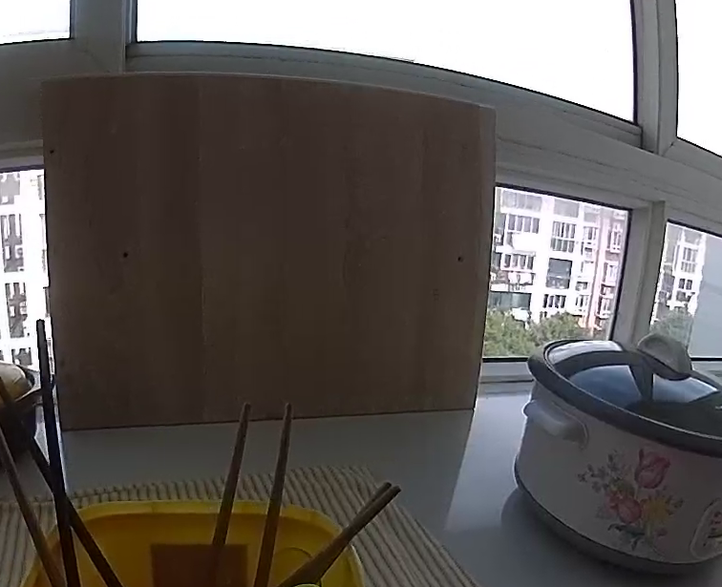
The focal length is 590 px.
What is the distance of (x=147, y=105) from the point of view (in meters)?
0.61

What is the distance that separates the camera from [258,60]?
0.70 m

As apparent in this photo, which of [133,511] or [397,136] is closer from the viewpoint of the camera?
[133,511]

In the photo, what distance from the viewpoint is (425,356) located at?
790mm

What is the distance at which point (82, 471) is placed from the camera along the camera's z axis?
52.7 cm

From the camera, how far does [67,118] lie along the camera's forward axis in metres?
0.57

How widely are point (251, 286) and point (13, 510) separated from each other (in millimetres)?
368

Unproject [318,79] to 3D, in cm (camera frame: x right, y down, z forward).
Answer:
(-3.9, -26.0, 68.1)

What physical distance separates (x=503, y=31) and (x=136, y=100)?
1.974ft

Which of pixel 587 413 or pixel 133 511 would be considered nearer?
pixel 133 511

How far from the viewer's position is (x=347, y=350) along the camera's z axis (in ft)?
2.44

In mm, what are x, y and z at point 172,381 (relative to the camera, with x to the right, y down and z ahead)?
(-222, 102, 663)

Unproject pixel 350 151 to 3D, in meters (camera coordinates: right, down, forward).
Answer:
(-0.006, -0.174, 0.707)

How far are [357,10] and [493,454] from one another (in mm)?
620

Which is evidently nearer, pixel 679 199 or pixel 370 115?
pixel 370 115

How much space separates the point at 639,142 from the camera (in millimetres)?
975

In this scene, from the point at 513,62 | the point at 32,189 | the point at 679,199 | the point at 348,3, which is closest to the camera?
the point at 32,189

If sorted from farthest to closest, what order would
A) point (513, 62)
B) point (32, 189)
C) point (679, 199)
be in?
point (679, 199)
point (513, 62)
point (32, 189)

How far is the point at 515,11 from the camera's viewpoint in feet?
2.92

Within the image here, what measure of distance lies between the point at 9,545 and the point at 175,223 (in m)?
0.39

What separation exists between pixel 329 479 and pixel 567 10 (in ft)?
2.95

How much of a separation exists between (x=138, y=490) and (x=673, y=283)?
1135 mm

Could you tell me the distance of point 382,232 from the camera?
2.425 feet
